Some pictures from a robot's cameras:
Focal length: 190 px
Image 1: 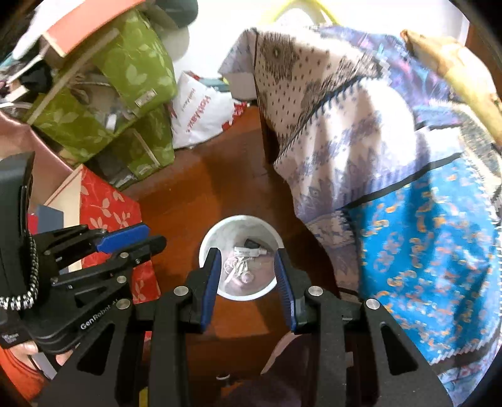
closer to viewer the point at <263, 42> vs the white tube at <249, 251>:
The point at <263, 42>.
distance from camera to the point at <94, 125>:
38.0cm.
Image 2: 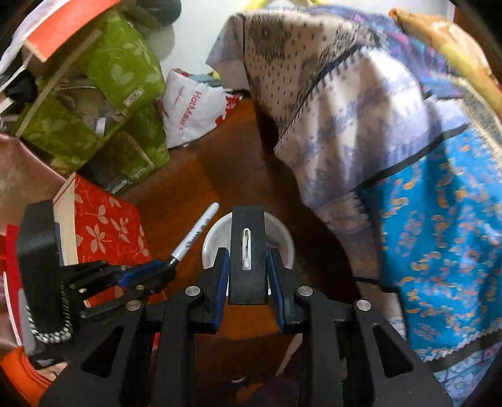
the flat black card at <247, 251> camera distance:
12.3cm.
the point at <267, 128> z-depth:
51.5cm.
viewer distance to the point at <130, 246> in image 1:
13.1cm.
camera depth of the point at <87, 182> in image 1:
41.5cm.
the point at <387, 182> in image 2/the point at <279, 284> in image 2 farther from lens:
The point at <387, 182> in image 2.
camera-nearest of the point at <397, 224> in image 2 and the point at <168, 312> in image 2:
The point at <168, 312> in image 2.
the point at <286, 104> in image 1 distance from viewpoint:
25.1cm.
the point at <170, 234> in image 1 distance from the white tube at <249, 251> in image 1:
29.9cm.
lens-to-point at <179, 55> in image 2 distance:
63.6cm.
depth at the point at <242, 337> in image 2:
48.1cm.
